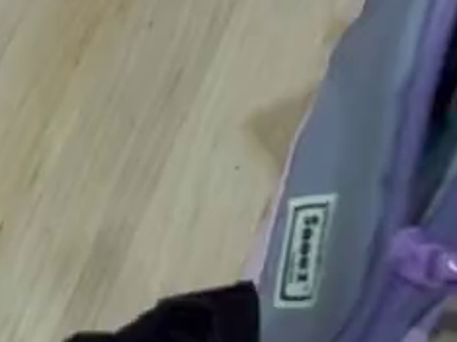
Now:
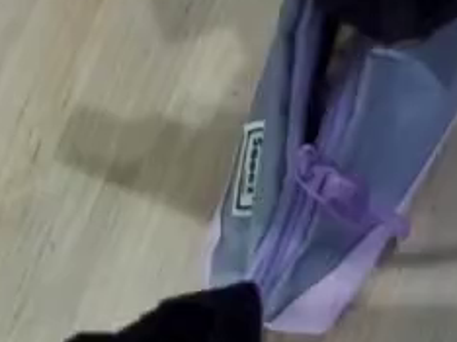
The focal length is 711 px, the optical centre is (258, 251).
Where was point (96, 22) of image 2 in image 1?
[71, 87]
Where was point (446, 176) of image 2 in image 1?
out of view
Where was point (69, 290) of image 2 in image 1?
out of view
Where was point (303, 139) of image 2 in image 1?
moved
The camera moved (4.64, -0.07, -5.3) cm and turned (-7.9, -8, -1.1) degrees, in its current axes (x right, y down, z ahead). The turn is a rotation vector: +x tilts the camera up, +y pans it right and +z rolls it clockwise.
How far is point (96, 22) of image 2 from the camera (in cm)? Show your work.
Same point in image 1: (71, 87)
Lens distortion: small
Corrected for the turn = (71, 87) rotated by (7.9, 8, 1.1) degrees = (173, -17)
Disparity in x = 173 - 96 = 77 px
Pixels from centre = 173 - 258 = -85 px
Depth = (focal length * move right - pixels from centre * move ahead) / disparity = (711 * 4.64 - (-85) * (-5.3)) / 77 = (3299.04 - 450.5) / 77 = 2848.54 / 77 = 37.0 cm
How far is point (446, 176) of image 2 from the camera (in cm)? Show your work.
Same point in image 1: out of view, so can't triangulate
Estimated depth: about 33.9 cm
